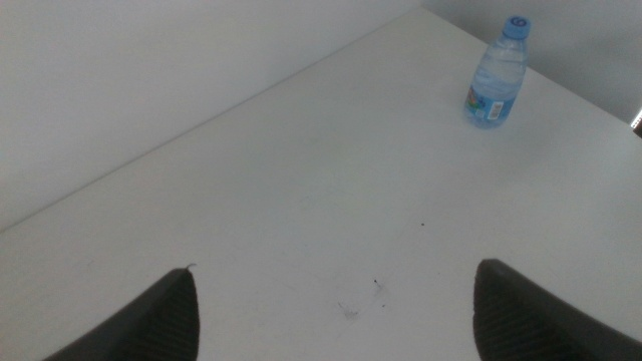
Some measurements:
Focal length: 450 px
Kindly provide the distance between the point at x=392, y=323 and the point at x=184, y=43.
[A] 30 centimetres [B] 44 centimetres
B
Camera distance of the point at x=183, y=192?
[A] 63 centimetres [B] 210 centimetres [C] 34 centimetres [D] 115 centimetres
A
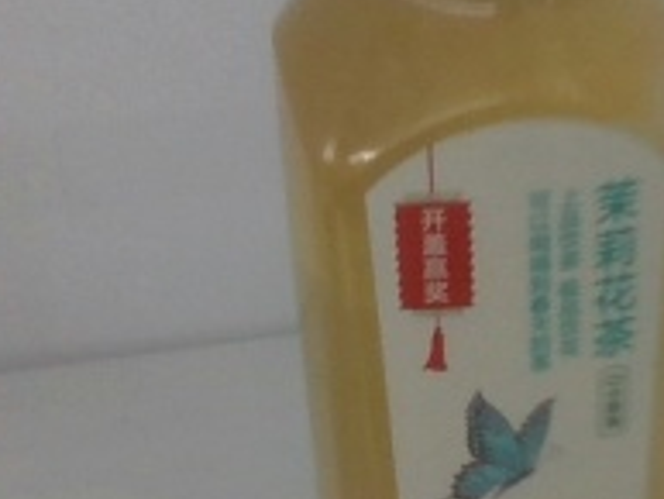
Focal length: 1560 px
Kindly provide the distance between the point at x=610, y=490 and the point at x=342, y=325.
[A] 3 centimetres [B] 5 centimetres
B
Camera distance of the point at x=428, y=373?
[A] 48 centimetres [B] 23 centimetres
B
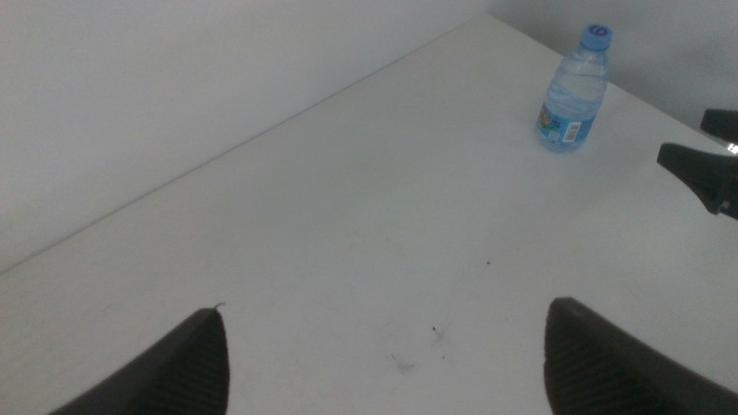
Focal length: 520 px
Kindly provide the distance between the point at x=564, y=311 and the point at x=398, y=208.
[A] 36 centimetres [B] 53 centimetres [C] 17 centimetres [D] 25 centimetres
B
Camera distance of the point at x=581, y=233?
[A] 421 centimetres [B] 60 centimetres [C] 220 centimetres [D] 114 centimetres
B
